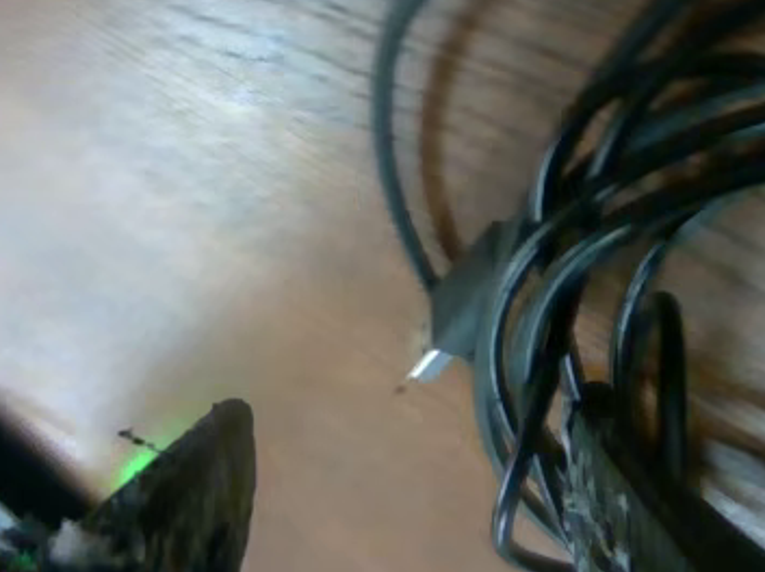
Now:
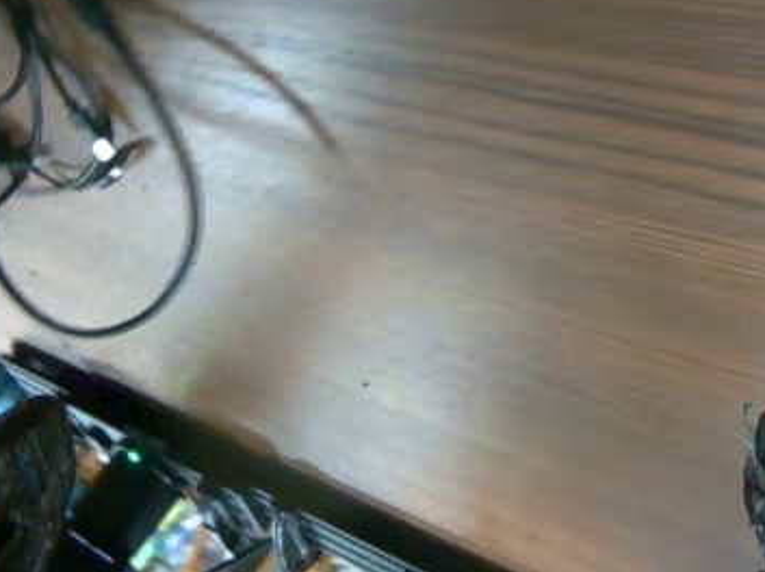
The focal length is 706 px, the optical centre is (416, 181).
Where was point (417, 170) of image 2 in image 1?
out of view
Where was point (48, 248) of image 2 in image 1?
[34, 276]
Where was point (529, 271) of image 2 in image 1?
out of view
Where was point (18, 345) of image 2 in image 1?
out of view
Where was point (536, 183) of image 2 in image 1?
out of view
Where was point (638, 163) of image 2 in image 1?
out of view
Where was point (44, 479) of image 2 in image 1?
on the gripper
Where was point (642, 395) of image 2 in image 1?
out of view
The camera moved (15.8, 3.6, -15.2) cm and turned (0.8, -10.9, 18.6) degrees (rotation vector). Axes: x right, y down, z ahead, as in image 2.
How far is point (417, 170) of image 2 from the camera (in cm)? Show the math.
Match in image 1: out of view, so can't triangulate
Estimated depth ≈ 22.8 cm
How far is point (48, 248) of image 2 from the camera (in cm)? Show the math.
Match in image 1: (34, 276)
Lens distortion: small
With the camera's turn undone = (34, 276) rotated by (-0.8, 10.9, -18.6) degrees = (237, 367)
Shift in x = 237 − 48 = 189 px
Pixels from centre = 237 − 416 = -179 px
Depth = (focal length × move right − pixels from centre × move ahead) / shift = (706 × 15.8 − (-179) × (-15.2)) / 189 = (11154.8 − 2720.8) / 189 = 8434 / 189 = 44.6 cm
